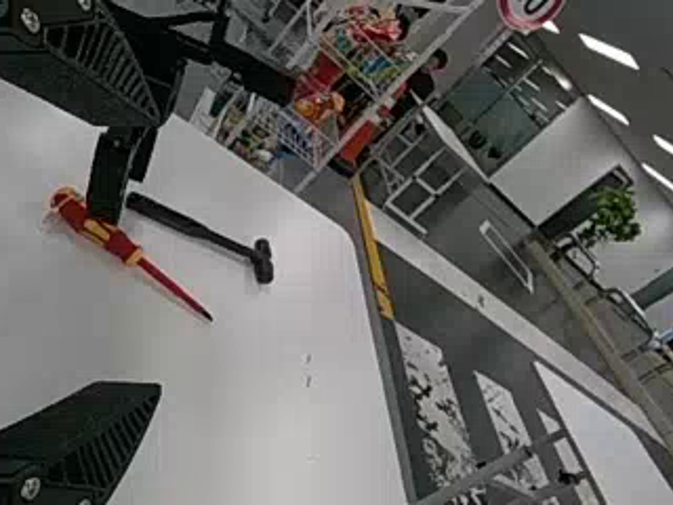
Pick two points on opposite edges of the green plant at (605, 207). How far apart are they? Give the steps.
True size ≈ 78.5 cm
Endpoints: (603, 190), (611, 240)
Size in pixels = sqrt((611 - 603)^2 + (240 - 190)^2) = 51 px
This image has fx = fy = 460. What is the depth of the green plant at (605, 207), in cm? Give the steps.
Depth = focal length * true size / size in pixels = 460 * 78.5 / 51 = 708.0 cm
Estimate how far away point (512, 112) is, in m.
6.68
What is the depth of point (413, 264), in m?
3.34
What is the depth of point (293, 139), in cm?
137.9
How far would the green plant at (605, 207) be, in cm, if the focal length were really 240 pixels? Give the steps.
Depth = focal length * true size / size in pixels = 240 * 78.5 / 51 = 369.4 cm
